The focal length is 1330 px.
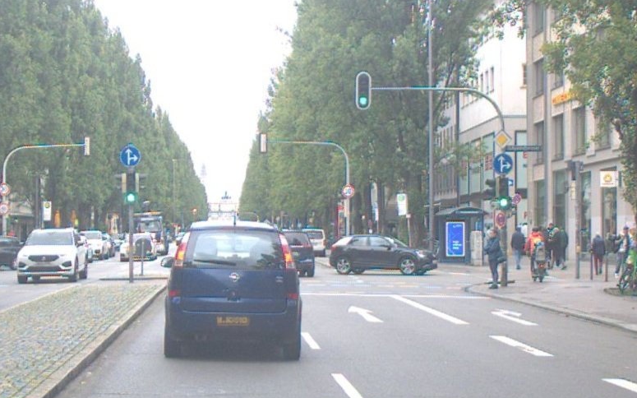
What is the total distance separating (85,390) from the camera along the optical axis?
1236cm

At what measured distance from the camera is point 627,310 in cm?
2680

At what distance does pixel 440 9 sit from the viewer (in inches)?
2833

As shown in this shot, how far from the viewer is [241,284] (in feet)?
50.2

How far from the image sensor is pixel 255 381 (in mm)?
13527

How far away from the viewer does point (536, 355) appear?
17139mm

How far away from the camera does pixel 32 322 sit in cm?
1951

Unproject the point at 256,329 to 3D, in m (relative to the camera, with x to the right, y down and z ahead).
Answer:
(-0.71, 1.43, 15.28)

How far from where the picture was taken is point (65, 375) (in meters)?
12.5

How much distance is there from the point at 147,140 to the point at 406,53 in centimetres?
3349

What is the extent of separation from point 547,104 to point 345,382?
6182cm

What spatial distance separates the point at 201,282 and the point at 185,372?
1.32 m

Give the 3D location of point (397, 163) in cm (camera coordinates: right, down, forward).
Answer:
(440, -192, 7542)

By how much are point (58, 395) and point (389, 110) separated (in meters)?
64.0

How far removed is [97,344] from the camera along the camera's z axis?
52.3ft

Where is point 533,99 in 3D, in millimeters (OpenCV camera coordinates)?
(12293, -5406, 77497)
